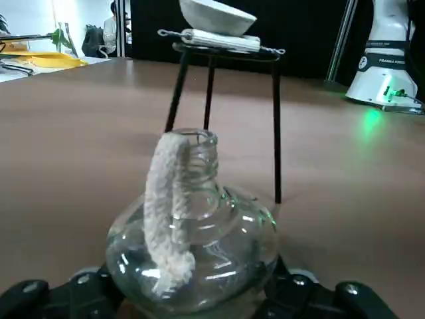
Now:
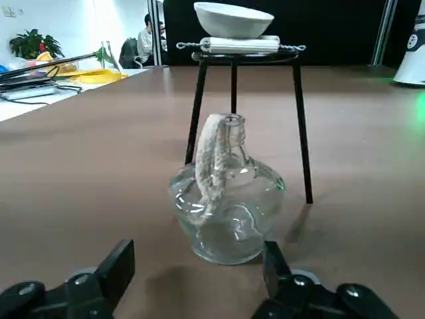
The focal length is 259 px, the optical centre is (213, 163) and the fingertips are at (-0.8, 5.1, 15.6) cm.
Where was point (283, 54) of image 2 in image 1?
[265, 55]
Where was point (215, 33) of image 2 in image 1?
[198, 25]
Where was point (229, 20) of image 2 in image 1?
[214, 13]
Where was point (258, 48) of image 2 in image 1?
[240, 46]
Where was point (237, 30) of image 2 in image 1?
[221, 26]
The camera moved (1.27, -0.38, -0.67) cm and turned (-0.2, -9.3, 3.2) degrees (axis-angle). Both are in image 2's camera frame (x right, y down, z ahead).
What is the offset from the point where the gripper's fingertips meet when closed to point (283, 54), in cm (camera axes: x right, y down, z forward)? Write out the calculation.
In image 1: (265, 55)
Lens distortion: small
Without the rotation = (265, 55) rotated by (0.2, 9.3, -3.2) degrees = (304, 45)
Disparity in x = 304 - 283 = 21 px
Pixels from centre = 304 - 213 = 91 px
Depth = (focal length · move right - pixels from centre · move ahead) / disparity = (259 · 1.27 - 91 · (-0.67)) / 21 = (328.93 - (-60.97)) / 21 = 389.9 / 21 = 18.6 cm
Right of the camera = (x - centre x) · depth / focal length = (283 - 213) · 18.6 / 259 = 5.0 cm
Down from the camera = (y - centre y) · depth / focal length = (54 - 163) · 18.6 / 259 = -7.8 cm
From the fingertips = (right, down, depth) - fingertips = (5.0, -7.8, 18.6) - (-0.8, 5.1, 15.6) = (5.8, -12.9, 3.0) cm
Would closing now pinch that exact spot? no
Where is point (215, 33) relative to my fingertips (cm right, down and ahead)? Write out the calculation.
In image 1: (198, 25)
Lens distortion: small
Without the rotation = (198, 25) rotated by (0.2, 9.3, -3.2) degrees = (232, 24)
Disparity in x = 232 - 215 = 17 px
Pixels from centre = 232 - 213 = 19 px
Depth = (focal length · move right - pixels from centre · move ahead) / disparity = (259 · 1.27 - 19 · (-0.67)) / 17 = (328.93 - (-12.73)) / 17 = 341.66 / 17 = 20.1 cm
Right of the camera = (x - centre x) · depth / focal length = (215 - 213) · 20.1 / 259 = 0.2 cm
Down from the camera = (y - centre y) · depth / focal length = (33 - 163) · 20.1 / 259 = -10.1 cm
From the fingertips = (right, down, depth) - fingertips = (0.2, -10.1, 20.1) - (-0.8, 5.1, 15.6) = (1.0, -15.2, 4.5) cm
Would closing now pinch that exact spot? no
